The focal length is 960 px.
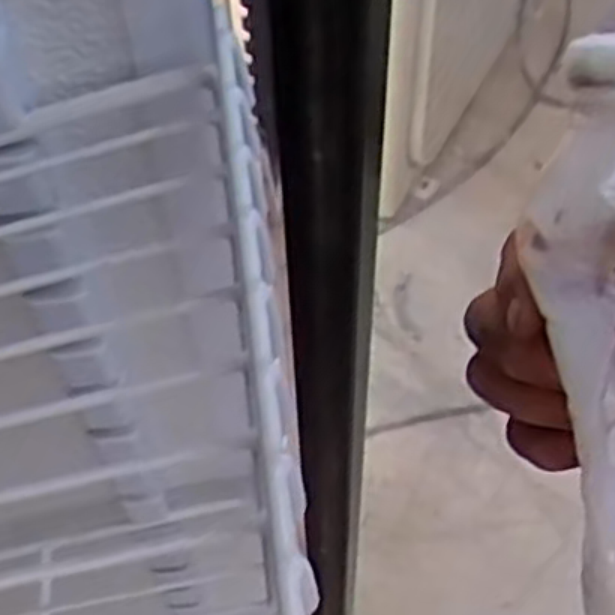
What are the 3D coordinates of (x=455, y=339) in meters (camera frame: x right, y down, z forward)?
(0.278, 0.062, 1.810)

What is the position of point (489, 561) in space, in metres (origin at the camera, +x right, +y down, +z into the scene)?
(0.282, 0.393, 1.456)

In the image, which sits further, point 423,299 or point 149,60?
point 423,299

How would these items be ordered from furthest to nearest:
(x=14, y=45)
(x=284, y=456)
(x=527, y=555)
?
(x=527, y=555)
(x=284, y=456)
(x=14, y=45)

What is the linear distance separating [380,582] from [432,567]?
0.093m

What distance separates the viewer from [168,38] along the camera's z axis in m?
0.256

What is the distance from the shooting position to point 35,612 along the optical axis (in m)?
0.452

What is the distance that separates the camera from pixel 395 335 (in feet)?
5.833

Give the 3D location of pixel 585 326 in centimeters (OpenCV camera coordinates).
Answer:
(8.4, 0.6, 29.1)

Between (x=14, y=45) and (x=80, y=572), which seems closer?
(x=14, y=45)

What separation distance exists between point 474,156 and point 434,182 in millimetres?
251

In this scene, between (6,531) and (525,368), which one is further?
(6,531)

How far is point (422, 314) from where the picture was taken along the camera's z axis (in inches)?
71.07

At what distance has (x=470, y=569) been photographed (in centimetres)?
144.9

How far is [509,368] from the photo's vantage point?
0.336 metres

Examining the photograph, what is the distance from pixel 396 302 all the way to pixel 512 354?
1.469m

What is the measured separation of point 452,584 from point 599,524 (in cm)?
120.8

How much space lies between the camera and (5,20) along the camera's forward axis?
240 millimetres

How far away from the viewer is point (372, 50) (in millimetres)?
258

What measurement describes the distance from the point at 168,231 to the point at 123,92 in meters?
0.076

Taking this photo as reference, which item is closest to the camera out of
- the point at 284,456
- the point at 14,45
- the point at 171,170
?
the point at 14,45

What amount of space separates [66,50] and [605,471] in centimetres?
20.0

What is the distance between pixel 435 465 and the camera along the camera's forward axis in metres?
1.623
